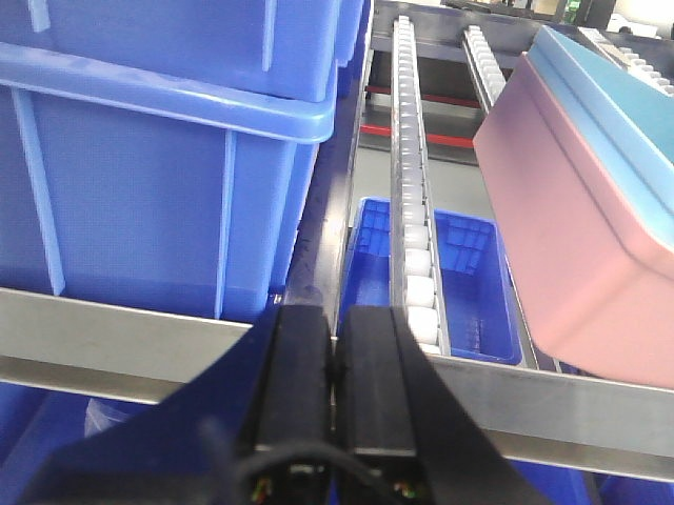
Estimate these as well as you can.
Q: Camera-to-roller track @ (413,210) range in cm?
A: 47.1
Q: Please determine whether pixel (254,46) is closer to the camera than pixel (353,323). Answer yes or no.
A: no
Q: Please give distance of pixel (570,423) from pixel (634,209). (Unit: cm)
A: 16.6
